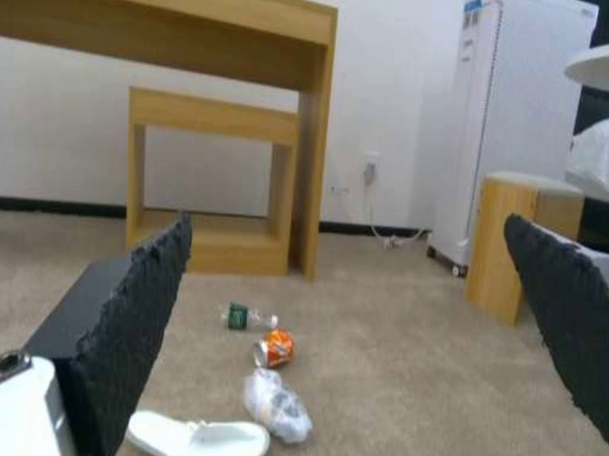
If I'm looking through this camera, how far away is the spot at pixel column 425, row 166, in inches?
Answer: 91.0 inches
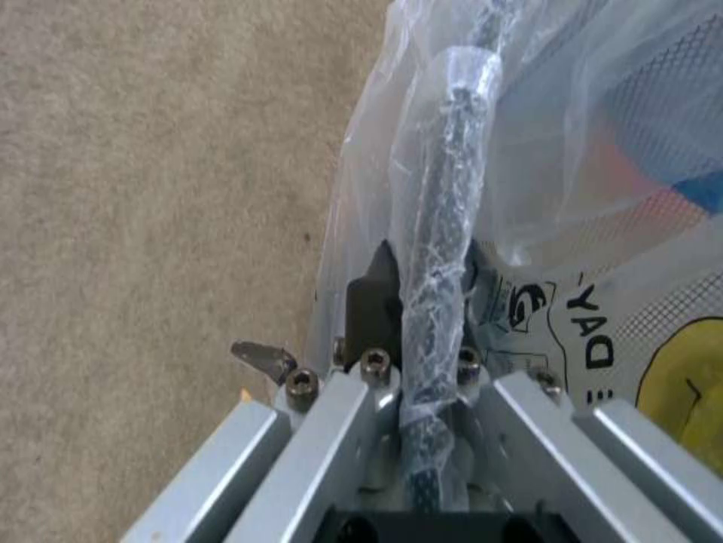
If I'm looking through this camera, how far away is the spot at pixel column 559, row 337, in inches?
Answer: 10.1 inches
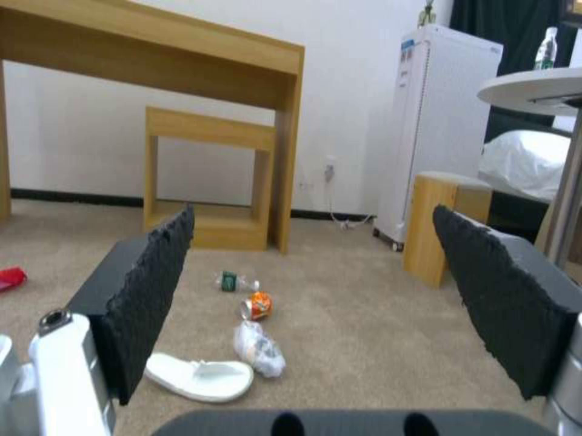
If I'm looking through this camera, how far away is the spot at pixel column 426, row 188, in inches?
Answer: 59.1 inches
